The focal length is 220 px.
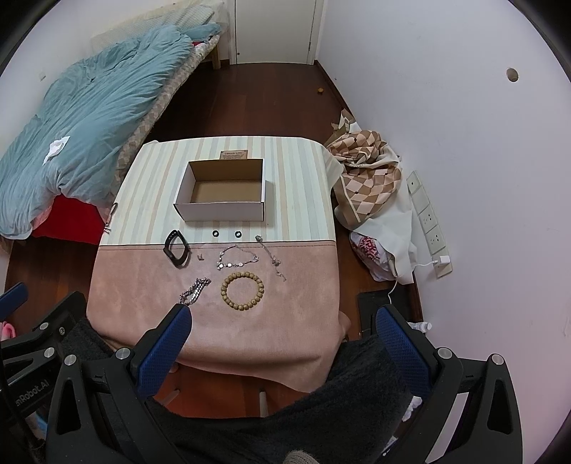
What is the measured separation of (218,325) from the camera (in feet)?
1.221

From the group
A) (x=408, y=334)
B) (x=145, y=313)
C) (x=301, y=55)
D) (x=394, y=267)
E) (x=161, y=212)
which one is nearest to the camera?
(x=408, y=334)

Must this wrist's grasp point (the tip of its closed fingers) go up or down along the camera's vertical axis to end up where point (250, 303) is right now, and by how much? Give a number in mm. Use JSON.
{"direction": "down", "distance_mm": 74}

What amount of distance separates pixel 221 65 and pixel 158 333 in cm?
270.8

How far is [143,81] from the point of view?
583 millimetres

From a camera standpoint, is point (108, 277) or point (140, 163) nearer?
point (108, 277)

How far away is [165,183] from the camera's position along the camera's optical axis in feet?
1.636

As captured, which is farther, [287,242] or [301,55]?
[301,55]

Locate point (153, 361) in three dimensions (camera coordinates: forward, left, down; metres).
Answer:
(0.066, 0.051, 0.046)

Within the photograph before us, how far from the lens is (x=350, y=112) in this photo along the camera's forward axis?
133.1cm

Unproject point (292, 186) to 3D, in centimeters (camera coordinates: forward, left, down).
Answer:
(51.5, -2.1, -13.4)

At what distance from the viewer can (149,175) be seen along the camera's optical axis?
0.510 m

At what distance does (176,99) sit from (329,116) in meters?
1.304

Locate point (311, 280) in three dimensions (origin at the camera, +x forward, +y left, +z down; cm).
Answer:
(42.2, -5.4, 7.2)

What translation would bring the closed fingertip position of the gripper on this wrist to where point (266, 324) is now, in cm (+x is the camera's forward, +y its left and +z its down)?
(25.1, 3.4, 11.2)

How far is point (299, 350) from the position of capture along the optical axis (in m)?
0.363

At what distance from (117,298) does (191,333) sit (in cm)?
19.6

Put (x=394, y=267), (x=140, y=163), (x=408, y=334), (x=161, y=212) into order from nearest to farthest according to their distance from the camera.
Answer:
(x=408, y=334)
(x=161, y=212)
(x=140, y=163)
(x=394, y=267)

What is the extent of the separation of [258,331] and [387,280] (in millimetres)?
700

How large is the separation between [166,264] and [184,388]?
577 mm

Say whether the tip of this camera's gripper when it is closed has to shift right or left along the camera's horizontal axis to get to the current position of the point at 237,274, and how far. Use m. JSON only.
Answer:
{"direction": "left", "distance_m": 0.091}

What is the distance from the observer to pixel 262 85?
1.561 m

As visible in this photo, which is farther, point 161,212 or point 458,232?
point 458,232

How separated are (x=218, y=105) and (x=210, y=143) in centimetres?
114.2

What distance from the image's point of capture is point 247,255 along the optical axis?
43.5 cm

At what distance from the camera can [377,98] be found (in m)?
0.948

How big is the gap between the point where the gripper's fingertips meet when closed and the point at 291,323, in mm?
278
